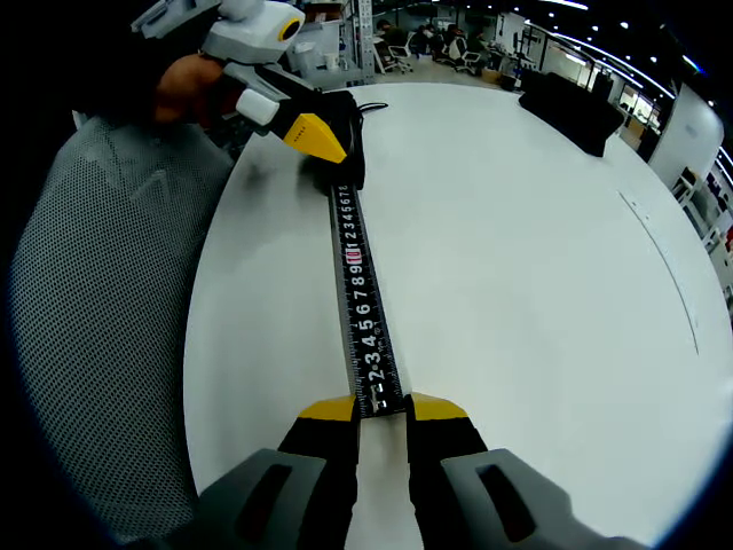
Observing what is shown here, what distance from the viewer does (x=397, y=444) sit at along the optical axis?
0.365 feet

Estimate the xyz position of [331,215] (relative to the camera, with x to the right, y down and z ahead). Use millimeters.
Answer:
(-37, -55, 199)

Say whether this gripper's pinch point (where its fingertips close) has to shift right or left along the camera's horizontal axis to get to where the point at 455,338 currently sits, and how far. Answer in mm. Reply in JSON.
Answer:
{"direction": "right", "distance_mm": 45}

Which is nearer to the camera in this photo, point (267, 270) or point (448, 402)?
point (448, 402)

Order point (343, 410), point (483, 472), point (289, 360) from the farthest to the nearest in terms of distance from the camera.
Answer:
point (289, 360) > point (343, 410) > point (483, 472)

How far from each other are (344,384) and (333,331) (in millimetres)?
34

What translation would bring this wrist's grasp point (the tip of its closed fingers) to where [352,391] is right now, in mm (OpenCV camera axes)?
(-17, -2, -3)

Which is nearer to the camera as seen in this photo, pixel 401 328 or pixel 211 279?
pixel 401 328

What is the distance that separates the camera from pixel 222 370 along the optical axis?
135 mm

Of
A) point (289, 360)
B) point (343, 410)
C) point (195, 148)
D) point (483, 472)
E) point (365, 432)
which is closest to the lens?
point (483, 472)

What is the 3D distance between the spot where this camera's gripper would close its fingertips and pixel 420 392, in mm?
22

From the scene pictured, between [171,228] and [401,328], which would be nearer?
[401,328]

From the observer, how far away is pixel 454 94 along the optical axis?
38.8 centimetres

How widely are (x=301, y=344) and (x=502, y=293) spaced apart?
139 millimetres

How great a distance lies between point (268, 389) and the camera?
0.13 meters

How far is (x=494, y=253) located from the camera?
172mm

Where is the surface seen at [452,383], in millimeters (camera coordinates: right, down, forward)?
(45, 59, 128)

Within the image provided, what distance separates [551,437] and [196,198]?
38.8 centimetres

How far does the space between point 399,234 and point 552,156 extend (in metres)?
0.30

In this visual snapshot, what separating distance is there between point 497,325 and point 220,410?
0.19 m

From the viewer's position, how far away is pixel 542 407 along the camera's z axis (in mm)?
112

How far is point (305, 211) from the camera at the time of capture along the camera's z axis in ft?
0.67

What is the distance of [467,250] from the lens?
0.17m

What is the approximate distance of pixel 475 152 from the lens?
24.9 centimetres

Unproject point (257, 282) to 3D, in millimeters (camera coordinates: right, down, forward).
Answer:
(-90, 1, 169)

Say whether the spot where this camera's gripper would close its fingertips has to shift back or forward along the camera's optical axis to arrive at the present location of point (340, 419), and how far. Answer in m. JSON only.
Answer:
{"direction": "back", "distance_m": 0.045}

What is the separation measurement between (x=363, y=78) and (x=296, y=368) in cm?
105.3
